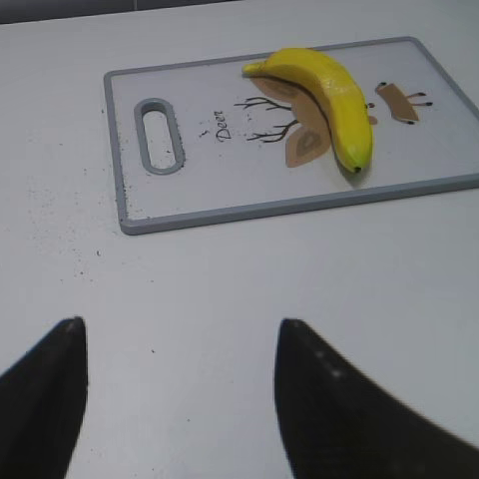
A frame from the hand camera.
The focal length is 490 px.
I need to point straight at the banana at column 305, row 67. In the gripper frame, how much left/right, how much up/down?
right 12.9 centimeters and up 4.8 centimeters

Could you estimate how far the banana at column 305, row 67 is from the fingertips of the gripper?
43.7 centimeters

